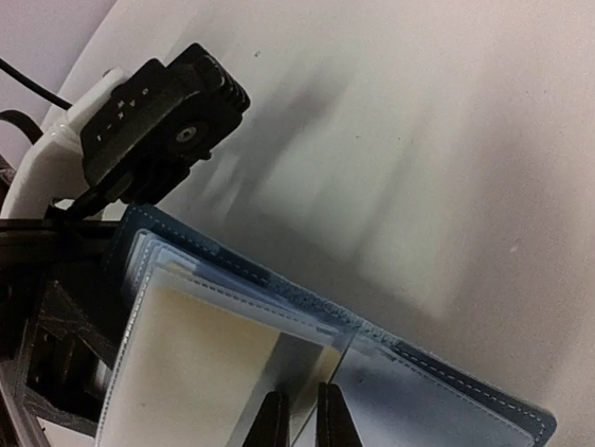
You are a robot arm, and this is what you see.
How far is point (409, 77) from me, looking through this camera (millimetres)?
roughly 151 millimetres
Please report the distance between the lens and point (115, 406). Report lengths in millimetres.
roughly 85 millimetres
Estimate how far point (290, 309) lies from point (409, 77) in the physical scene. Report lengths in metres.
roughly 0.118 metres
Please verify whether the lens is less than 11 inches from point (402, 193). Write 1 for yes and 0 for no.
1
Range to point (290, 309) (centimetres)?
roughly 9.3 centimetres
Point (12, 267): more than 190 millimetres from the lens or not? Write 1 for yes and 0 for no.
0
